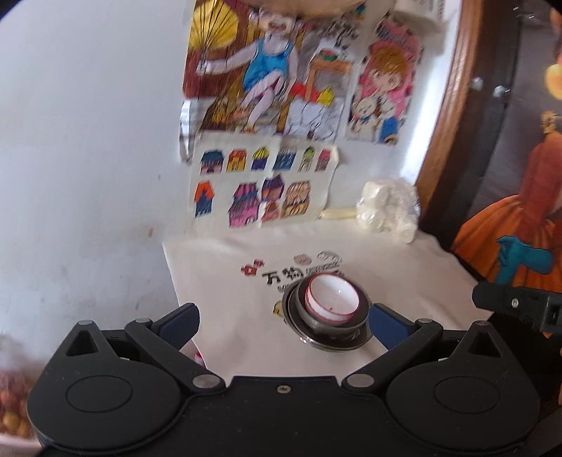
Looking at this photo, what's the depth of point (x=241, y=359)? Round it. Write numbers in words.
Fourteen inches
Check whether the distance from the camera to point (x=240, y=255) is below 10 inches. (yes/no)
No
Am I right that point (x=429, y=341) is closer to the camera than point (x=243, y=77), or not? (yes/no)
Yes
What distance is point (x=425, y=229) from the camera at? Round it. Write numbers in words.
Thirty-four inches
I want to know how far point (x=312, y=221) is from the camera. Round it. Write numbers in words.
Twenty-nine inches
